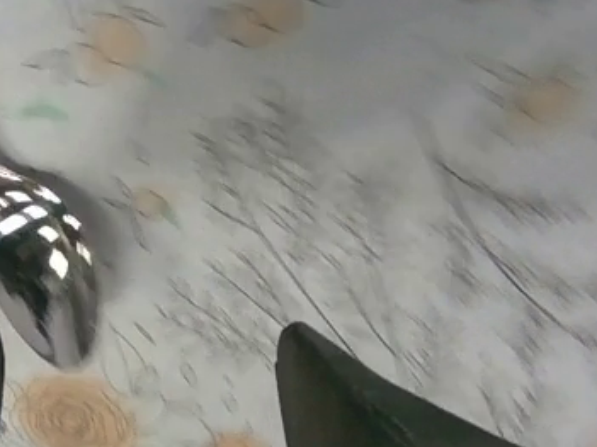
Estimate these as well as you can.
(1) Looking at this photo, what's the depth of the spot at (579,352) (millimeters)?
Solution: 204
(2) Looking at this photo, what's the depth of the spot at (148,291) (millimeters)?
Solution: 201
(3) Looking at this photo, what's the depth of the spot at (300,46) (millimeters)?
Solution: 166
(4) Looking at this photo, what's the depth of the spot at (375,36) (millimeters)?
Solution: 165
(5) Looking at this photo, what's the depth of the spot at (409,19) (millimeters)?
Solution: 163
(6) Looking at this photo, what's the depth of the spot at (77,322) (millimeters)?
Solution: 184
(7) Quick sanity check: the spot at (87,181) more than 300mm out from the camera? (yes/no)
Solution: no
